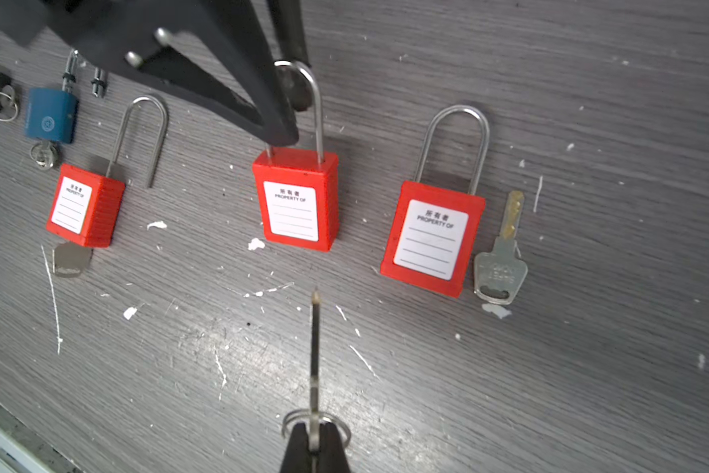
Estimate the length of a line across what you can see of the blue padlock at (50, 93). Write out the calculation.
Real size ~ 3.5 cm
Endpoints: (29, 90), (76, 97)
Size in pixels = sqrt((76 - 29)**2 + (97 - 90)**2) = 48 px
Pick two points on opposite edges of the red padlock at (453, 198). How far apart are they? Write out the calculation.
Real size ~ 3.9 cm
Endpoints: (402, 184), (485, 208)
Size in pixels = sqrt((485 - 402)**2 + (208 - 184)**2) = 86 px
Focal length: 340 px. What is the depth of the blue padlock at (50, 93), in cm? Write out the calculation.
Distance from the camera = focal length * real size / size in pixels = 340 * 3.5 / 48 = 24.8 cm
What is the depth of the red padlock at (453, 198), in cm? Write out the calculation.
Distance from the camera = focal length * real size / size in pixels = 340 * 3.9 / 86 = 15.4 cm
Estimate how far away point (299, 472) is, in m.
0.07
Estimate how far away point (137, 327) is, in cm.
23.3
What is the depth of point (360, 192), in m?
0.19
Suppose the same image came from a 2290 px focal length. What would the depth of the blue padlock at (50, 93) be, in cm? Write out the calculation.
Distance from the camera = focal length * real size / size in pixels = 2290 * 3.5 / 48 = 167.0 cm
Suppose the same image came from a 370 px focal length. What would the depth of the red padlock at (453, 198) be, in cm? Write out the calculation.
Distance from the camera = focal length * real size / size in pixels = 370 * 3.9 / 86 = 16.8 cm
